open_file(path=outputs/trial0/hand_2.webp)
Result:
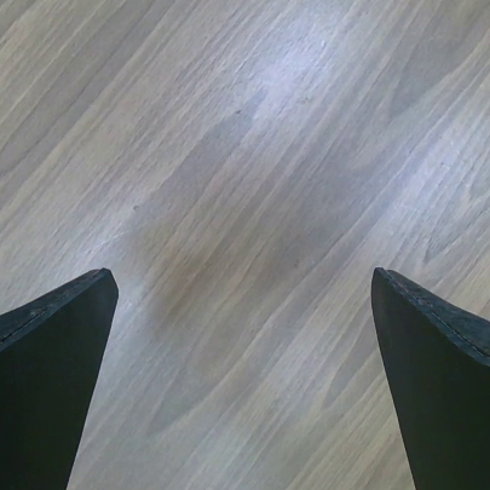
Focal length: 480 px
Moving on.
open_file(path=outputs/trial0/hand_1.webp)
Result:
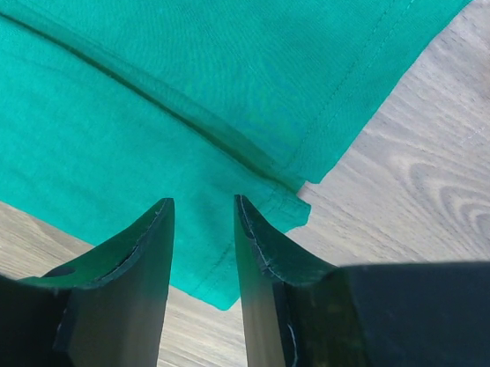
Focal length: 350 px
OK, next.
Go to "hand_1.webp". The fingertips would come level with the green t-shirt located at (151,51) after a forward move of 4.8 cm.
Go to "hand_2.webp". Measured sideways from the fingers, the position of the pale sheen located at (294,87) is 2.5 cm right.
